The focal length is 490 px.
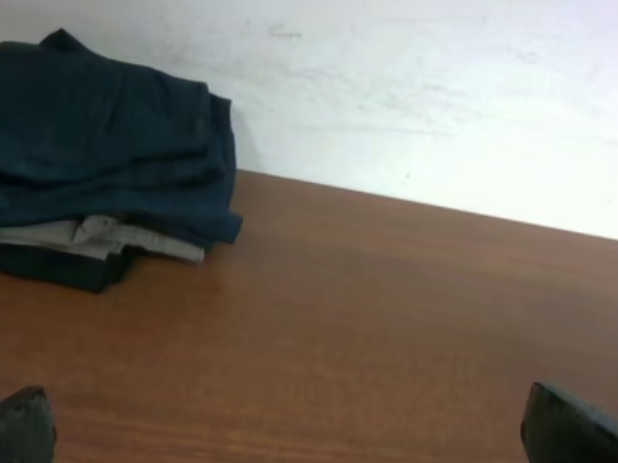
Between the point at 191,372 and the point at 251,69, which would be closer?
the point at 191,372

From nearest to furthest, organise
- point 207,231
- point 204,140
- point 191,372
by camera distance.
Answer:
point 191,372 < point 207,231 < point 204,140

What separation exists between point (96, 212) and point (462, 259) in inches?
14.54

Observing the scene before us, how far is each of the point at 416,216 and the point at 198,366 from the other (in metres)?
0.365

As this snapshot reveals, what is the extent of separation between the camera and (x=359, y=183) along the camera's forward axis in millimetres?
641

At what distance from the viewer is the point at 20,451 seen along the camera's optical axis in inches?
3.21

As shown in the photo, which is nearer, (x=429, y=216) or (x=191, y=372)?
(x=191, y=372)

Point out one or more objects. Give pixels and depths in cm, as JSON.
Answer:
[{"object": "white wall", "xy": [486, 87], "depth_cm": 58.3}]

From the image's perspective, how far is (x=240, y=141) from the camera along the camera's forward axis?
61.9 cm

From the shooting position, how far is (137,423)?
27.5 cm

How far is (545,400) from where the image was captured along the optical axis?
0.089 m

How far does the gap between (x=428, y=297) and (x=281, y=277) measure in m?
0.137

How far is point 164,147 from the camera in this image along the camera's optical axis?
0.422 meters

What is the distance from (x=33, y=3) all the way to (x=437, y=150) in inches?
19.98

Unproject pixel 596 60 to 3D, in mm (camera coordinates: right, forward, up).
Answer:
(328, 566, 195)

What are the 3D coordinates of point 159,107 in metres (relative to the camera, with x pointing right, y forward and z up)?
(-0.153, 0.494, 0.127)

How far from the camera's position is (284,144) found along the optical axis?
620mm

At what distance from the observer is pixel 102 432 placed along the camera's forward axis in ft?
0.871
